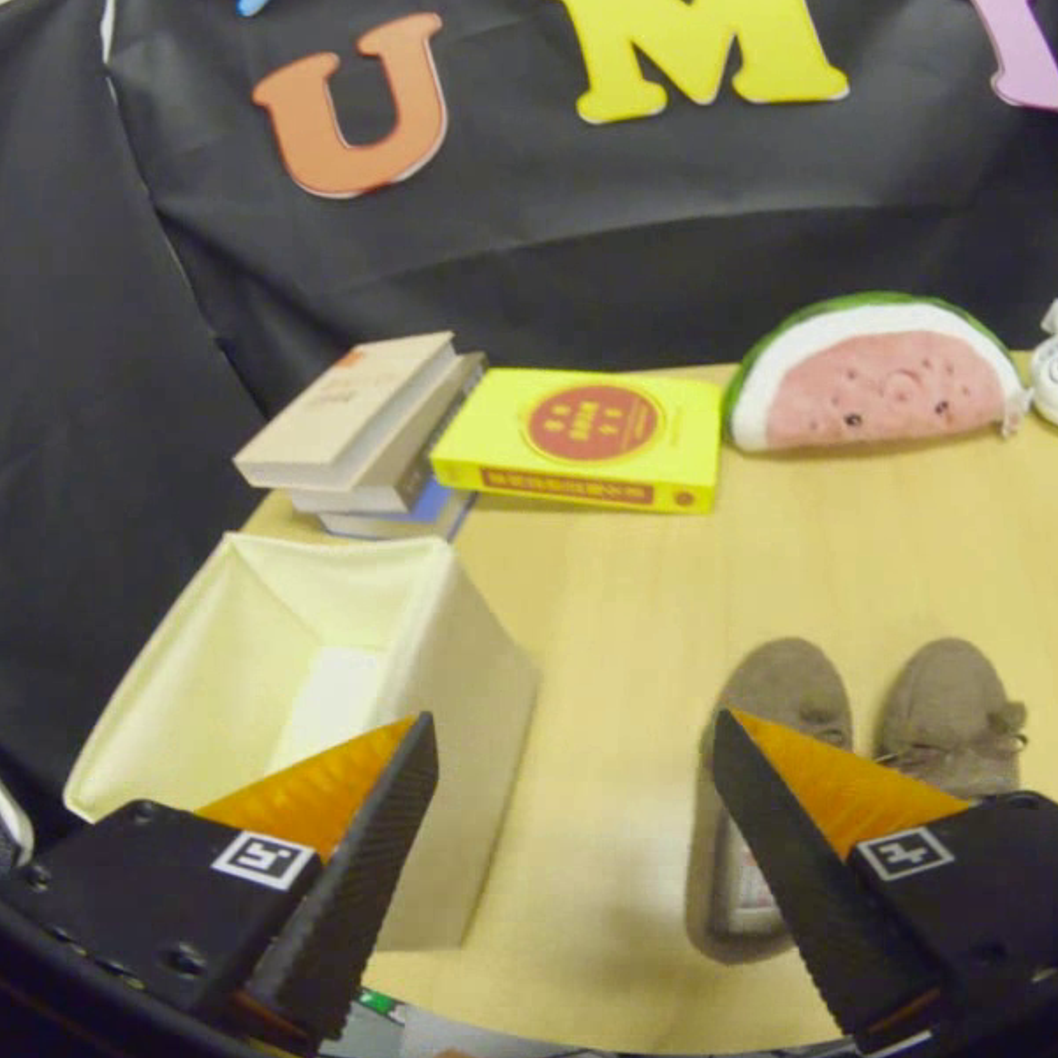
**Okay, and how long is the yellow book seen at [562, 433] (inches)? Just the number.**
10.3

